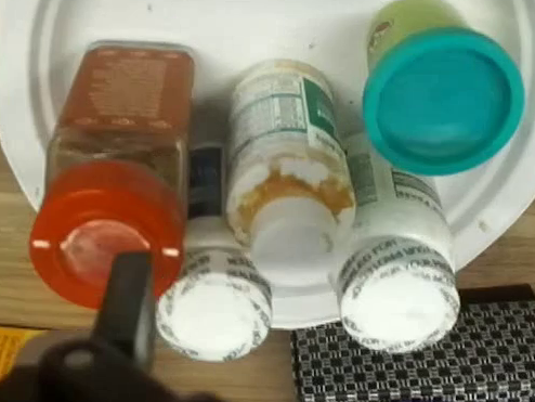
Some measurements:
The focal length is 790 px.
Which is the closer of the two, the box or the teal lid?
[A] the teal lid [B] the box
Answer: A
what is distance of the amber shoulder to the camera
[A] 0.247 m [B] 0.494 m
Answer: A
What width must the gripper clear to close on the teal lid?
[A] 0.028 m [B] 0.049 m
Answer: B
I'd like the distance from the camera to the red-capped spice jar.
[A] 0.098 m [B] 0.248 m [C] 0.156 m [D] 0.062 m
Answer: B
